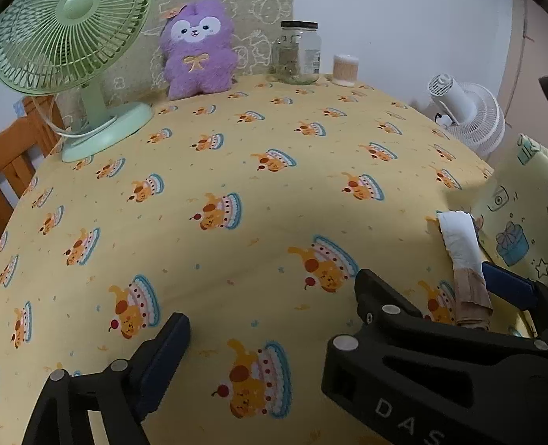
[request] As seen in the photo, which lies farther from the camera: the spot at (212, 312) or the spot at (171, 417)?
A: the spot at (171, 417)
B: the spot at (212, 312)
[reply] B
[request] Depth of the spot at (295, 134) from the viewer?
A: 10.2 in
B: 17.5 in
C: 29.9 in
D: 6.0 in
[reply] A
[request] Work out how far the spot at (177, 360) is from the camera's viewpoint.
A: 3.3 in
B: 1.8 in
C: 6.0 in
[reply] A
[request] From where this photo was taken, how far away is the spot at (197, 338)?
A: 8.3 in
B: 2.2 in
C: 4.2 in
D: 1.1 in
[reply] C
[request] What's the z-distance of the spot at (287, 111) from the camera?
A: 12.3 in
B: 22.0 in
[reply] A
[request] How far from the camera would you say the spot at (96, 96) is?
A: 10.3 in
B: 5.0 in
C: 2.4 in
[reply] A
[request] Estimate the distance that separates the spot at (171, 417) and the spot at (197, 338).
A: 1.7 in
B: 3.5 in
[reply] A
